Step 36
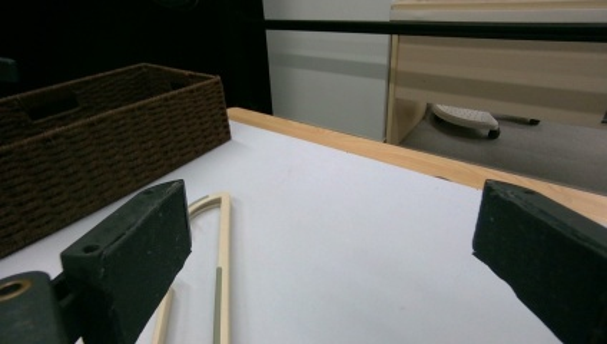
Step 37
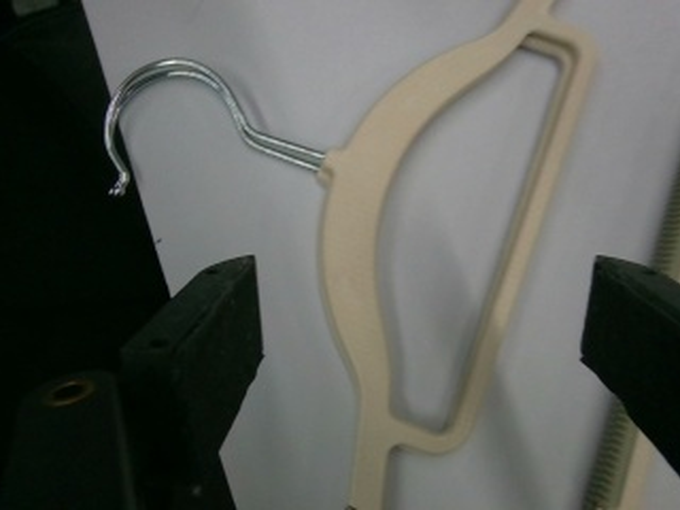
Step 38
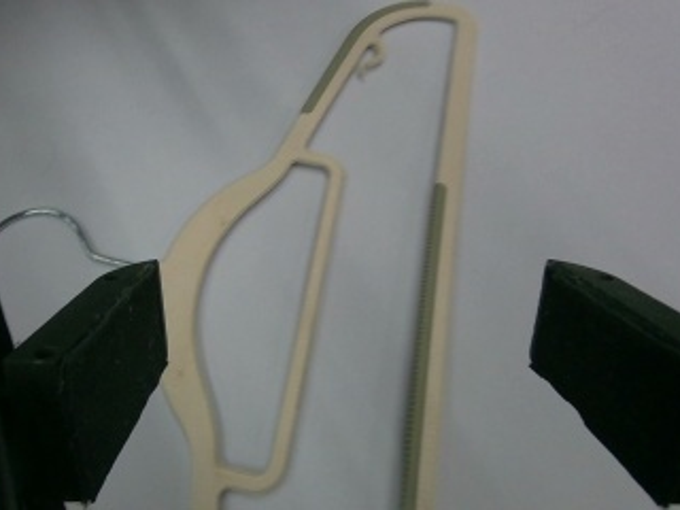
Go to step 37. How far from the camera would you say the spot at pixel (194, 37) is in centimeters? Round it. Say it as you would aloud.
Seventeen centimetres
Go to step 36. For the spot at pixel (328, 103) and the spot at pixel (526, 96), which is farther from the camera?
The spot at pixel (328, 103)
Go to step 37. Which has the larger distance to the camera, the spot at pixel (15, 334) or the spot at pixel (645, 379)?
The spot at pixel (15, 334)
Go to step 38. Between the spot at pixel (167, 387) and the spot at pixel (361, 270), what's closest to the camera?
The spot at pixel (167, 387)
